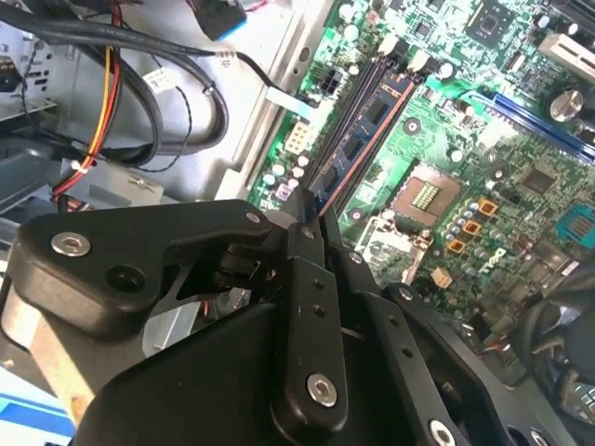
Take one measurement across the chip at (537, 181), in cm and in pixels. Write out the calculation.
Physical size: about 1.5 cm
Edges: (532, 192), (542, 172)
Size in pixels = sqrt((542 - 532)^2 + (192 - 172)^2) = 22 px
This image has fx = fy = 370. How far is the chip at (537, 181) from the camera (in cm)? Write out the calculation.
Depth = focal length * physical size / size in pixels = 370 * 1.5 / 22 = 25.2 cm
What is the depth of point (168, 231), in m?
0.09
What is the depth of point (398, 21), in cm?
21.9
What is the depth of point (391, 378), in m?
0.07
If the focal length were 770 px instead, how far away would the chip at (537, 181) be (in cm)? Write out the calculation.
Depth = focal length * physical size / size in pixels = 770 * 1.5 / 22 = 52.5 cm
